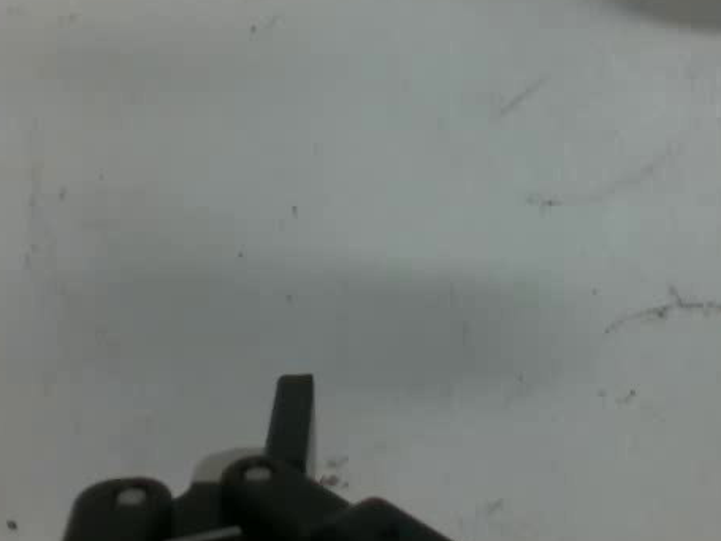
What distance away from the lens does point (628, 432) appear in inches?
11.45

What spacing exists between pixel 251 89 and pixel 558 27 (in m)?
0.106

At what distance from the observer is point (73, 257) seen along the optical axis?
1.009ft

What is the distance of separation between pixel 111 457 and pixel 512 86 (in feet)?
0.570

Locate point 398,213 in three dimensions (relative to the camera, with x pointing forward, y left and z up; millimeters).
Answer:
(308, -12, 18)

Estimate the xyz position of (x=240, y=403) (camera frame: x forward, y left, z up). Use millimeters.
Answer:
(296, 37, -41)

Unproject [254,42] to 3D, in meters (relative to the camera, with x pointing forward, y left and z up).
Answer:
(0.323, 0.036, 0.078)

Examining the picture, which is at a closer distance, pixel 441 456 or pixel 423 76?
pixel 441 456

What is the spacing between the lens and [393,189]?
0.310 metres

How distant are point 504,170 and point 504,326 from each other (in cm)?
5.1

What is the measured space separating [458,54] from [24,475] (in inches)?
7.53

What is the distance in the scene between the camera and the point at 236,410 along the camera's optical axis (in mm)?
295

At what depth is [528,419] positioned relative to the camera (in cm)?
29.2

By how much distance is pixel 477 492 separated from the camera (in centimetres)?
28.8

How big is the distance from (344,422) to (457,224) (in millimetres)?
72

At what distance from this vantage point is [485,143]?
31.3 centimetres

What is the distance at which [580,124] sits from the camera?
313mm

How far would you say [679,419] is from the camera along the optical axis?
0.955 feet

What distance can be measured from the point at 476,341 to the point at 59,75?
0.165 m

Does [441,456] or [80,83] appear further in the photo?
[80,83]
